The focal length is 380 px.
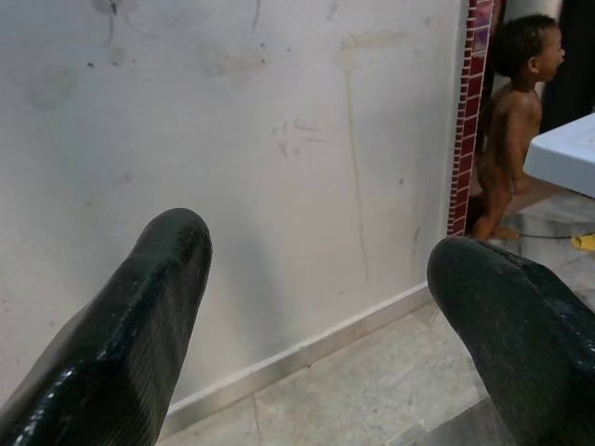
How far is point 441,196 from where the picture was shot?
40.51 inches

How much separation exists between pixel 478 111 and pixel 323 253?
0.513 metres

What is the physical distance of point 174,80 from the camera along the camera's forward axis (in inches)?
24.74

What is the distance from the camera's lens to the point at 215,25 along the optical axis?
2.036ft

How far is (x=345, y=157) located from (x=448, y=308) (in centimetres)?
77.1

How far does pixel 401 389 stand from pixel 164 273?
103.6 centimetres

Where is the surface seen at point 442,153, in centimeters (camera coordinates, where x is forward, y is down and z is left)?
(96.5, -17.3, -35.9)

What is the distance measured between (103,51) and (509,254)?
64.8cm

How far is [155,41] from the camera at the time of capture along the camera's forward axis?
0.593 meters

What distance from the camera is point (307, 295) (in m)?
0.963

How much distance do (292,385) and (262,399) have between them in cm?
8.6

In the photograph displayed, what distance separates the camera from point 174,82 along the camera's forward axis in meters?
0.630

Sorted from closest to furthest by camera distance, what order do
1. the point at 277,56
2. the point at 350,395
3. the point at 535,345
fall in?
the point at 535,345 → the point at 277,56 → the point at 350,395

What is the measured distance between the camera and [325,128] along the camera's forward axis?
31.60 inches

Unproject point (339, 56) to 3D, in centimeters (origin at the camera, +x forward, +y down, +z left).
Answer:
(75.5, -33.0, -7.8)

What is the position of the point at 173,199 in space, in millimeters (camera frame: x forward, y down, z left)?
(717, -42, 240)

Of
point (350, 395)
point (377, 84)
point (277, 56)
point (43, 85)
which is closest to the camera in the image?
point (43, 85)

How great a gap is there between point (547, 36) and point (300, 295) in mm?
923

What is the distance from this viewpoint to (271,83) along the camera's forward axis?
27.87 inches

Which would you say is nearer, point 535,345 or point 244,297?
point 535,345

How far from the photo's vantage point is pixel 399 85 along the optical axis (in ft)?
2.754

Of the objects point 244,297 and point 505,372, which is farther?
point 244,297

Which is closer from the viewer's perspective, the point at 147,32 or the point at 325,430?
the point at 147,32
